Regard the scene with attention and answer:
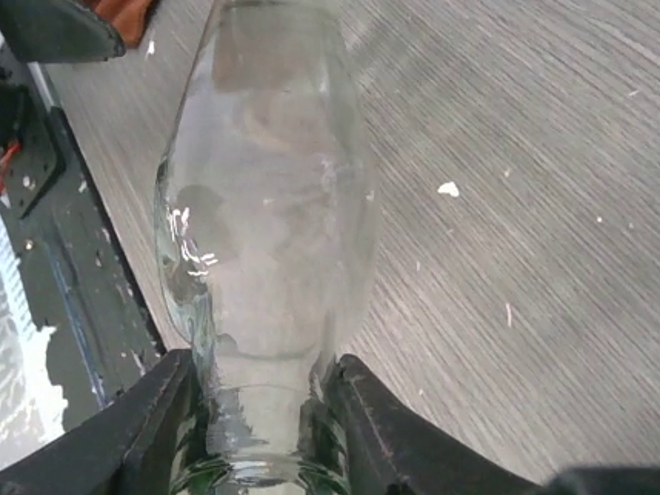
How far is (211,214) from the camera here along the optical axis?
0.14m

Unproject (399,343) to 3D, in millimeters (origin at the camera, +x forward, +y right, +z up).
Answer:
(308, 31, -45)

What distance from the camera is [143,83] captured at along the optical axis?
0.48 metres

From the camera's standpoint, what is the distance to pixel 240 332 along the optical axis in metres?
0.13

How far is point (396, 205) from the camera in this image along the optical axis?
32.6 cm

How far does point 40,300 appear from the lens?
495mm

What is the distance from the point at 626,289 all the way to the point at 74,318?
0.36 metres

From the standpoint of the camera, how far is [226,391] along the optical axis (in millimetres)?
124

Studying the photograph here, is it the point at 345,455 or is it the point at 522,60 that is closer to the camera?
the point at 345,455

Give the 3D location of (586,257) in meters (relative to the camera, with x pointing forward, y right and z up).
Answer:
(0.268, 0.099, -0.004)

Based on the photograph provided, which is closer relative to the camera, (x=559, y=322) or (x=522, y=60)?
(x=559, y=322)

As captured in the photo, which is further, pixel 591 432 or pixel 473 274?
pixel 473 274

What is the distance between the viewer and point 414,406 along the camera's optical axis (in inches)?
11.66

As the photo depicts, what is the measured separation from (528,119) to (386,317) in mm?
107

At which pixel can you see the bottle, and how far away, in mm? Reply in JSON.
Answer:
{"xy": [268, 214], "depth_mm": 143}

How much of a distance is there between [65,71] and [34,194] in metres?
0.11

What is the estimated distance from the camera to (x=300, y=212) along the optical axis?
0.474 feet

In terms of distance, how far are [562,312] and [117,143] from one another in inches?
13.56
